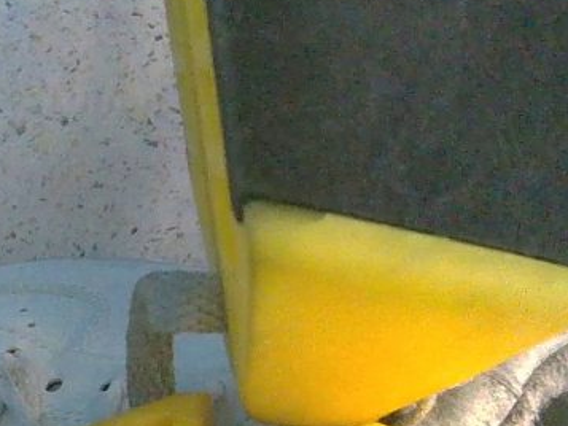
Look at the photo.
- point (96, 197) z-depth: 8.7in.
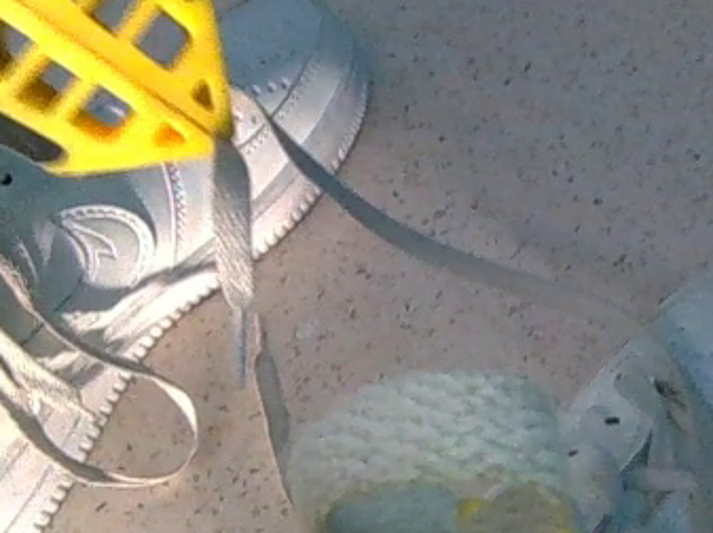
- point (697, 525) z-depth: 7.3in.
